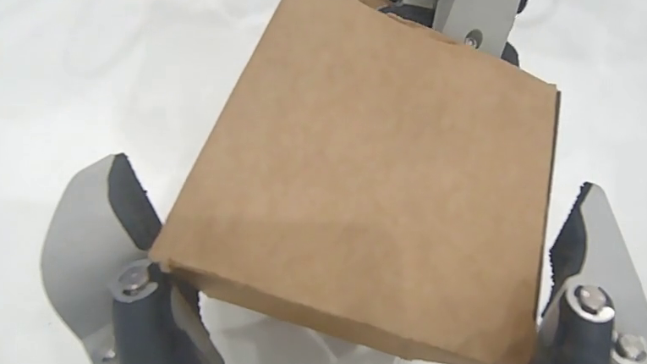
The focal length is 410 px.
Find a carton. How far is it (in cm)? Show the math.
Location: (378, 110)
Edges: (232, 91), (542, 253)
Apparent span = sqrt((542 - 232)^2 + (253 - 91)^2) = 350 px
Real span ≈ 8.3 cm
Distance from the camera = focal length * real span / apparent span = 410 * 8.3 / 350 = 9.7 cm
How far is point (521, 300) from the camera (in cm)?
9.0
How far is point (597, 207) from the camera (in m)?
0.11
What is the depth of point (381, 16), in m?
0.11
